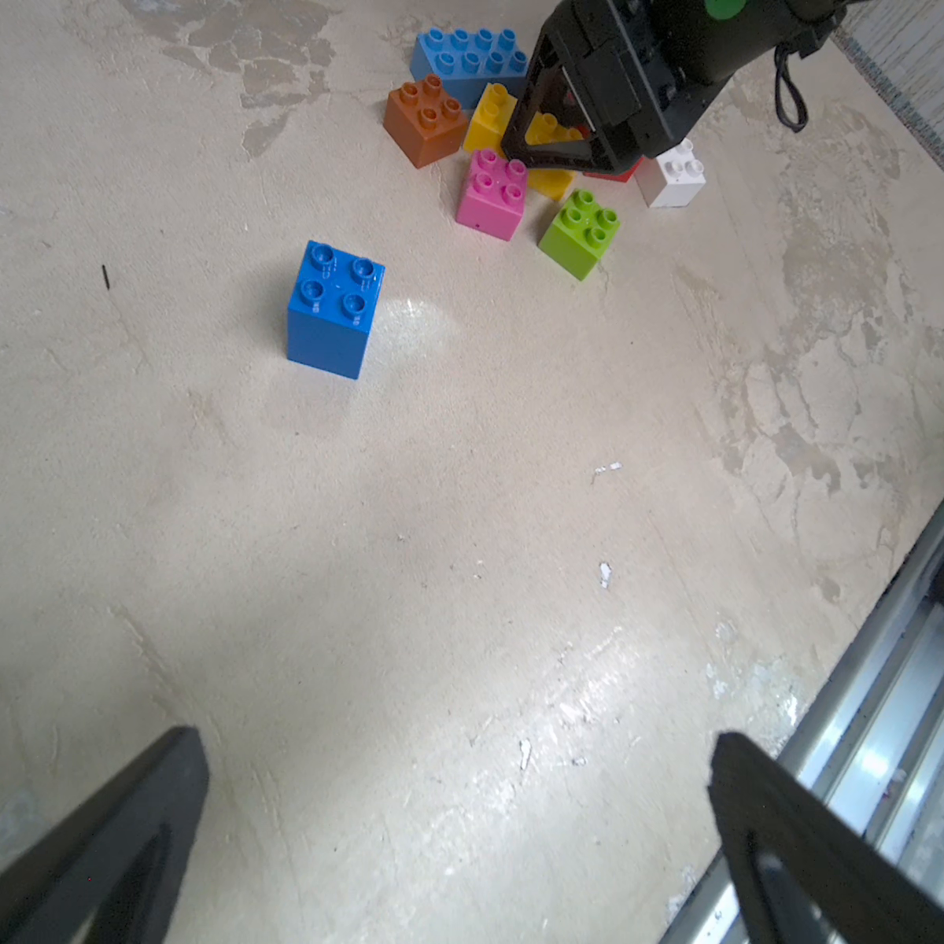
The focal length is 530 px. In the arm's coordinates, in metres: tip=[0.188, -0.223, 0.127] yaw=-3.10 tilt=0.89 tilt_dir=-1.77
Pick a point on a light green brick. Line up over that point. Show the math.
Light green brick: at (584, 227)
Where the gripper would land: (378, 722)
Error right in the image ≈ 0.092 m
Error up in the image ≈ 0.222 m
Image right, in the arm's axes = (cos(yaw), sin(yaw)) = (cos(-3.10), sin(-3.10)) = (-0.999, -0.042)
Image up, in the arm's axes = (-sin(yaw), cos(yaw)) = (0.042, -0.999)
Move = error right × image right + error up × image up = 0.092 × (-0.999, -0.042) + 0.222 × (0.042, -0.999) = (-0.083, -0.226) m
Target = tip + move = (0.188, -0.223) + (-0.083, -0.226) = (0.105, -0.449) m
Length of the move = √((-0.083)² + (-0.226)²) = 0.241 m
Lined up before moving (within 0.02 m)? 0.241 ≥ 0.02, so no
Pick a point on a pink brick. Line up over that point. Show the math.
Pink brick: at (490, 211)
Where the gripper would land: (378, 722)
Error right in the image ≈ 0.041 m
Error up in the image ≈ 0.222 m
Image right, in the arm's axes = (cos(yaw), sin(yaw)) = (cos(-3.10), sin(-3.10)) = (-0.999, -0.042)
Image up, in the arm's axes = (-sin(yaw), cos(yaw)) = (0.042, -0.999)
Move = error right × image right + error up × image up = 0.041 × (-0.999, -0.042) + 0.222 × (0.042, -0.999) = (-0.032, -0.224) m
Target = tip + move = (0.188, -0.223) + (-0.032, -0.224) = (0.156, -0.447) m
Length of the move = √((-0.032)² + (-0.224)²) = 0.226 m
Lined up before moving (within 0.02 m)? 0.226 ≥ 0.02, so no
